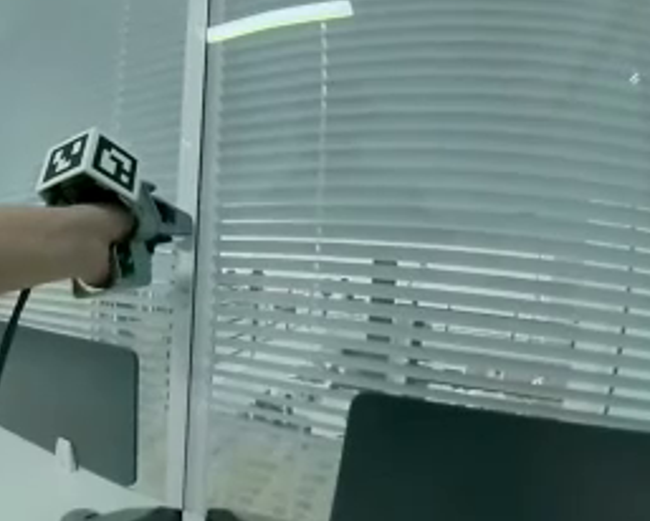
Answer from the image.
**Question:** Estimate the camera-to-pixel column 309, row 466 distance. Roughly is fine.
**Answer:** 46 cm

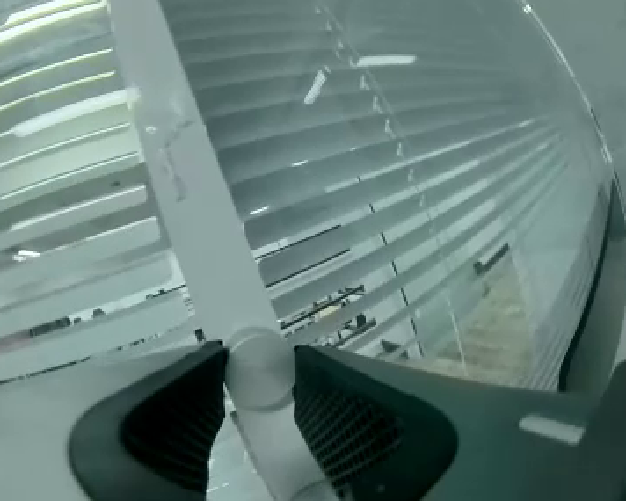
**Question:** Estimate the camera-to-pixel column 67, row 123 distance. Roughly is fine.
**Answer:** 10 cm

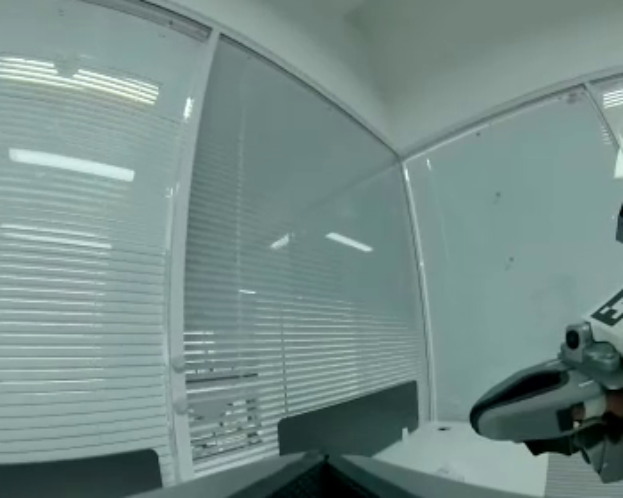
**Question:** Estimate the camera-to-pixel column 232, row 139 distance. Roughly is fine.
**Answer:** 86 cm

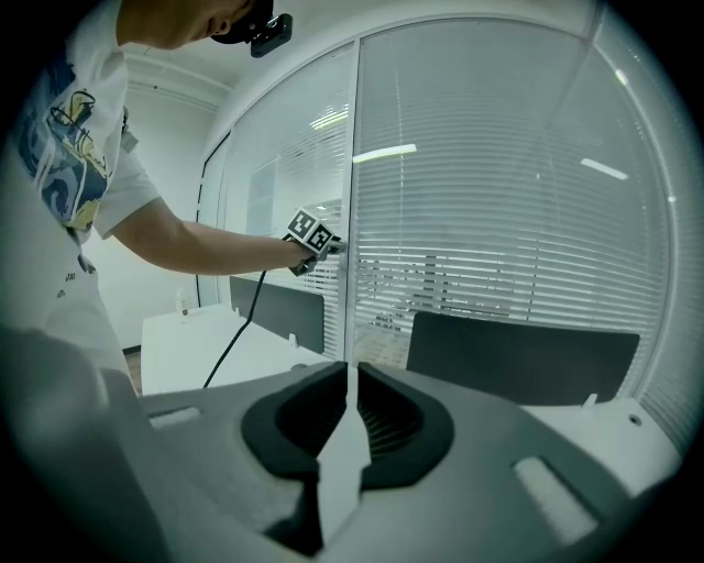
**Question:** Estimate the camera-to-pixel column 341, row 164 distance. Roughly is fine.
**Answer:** 53 cm

